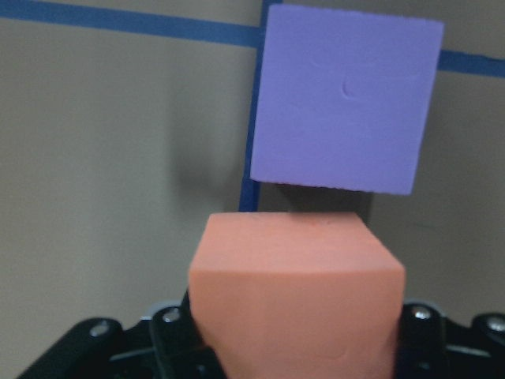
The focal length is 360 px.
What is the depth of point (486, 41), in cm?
17.7
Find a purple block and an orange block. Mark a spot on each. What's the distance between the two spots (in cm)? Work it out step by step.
Purple block: at (348, 76), depth ≈ 11.8 cm
Orange block: at (297, 292), depth ≈ 10.7 cm
Offset across the image ≈ 6.9 cm
Depth offset = 11.8 - 10.7 = 1.1 cm
Total distance = sqrt(offset across the image^2 + depth offset^2) = sqrt(6.9^2 + 1.1^2) = 7.0 cm
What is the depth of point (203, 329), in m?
0.108
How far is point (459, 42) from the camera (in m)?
0.177
